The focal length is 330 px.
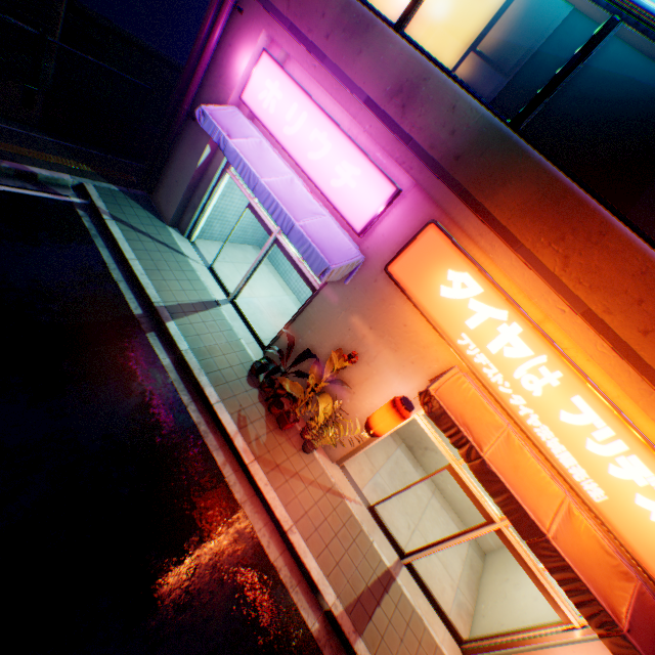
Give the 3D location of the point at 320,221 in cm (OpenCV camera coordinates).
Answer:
(-14, -217, 670)

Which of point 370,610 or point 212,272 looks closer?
point 370,610

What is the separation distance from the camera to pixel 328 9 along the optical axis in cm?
610

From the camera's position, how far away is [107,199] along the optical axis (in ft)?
28.4

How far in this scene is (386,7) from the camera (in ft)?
20.1

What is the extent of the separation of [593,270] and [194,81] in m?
9.05

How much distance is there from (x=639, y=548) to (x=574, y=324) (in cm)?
330

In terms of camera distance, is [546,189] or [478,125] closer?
[546,189]

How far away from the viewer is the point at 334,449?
7.60 meters

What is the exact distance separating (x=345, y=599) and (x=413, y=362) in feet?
14.4

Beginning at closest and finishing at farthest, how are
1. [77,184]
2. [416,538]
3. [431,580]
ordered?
[431,580] → [416,538] → [77,184]

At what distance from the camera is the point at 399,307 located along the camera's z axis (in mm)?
6332

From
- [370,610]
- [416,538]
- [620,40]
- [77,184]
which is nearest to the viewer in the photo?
[620,40]

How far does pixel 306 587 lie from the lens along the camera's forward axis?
5711 mm

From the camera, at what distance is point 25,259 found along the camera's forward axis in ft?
20.9

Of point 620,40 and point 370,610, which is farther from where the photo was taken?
point 370,610

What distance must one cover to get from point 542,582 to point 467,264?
18.5 feet

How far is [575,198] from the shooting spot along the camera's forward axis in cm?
449

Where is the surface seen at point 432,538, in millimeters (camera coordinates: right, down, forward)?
(2603, 5243, 8125)

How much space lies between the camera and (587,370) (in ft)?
16.6

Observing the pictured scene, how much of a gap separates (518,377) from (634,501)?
219cm

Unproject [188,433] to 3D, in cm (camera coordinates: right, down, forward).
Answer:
(-262, 200, 618)

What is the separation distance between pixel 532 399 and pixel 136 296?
8127 millimetres
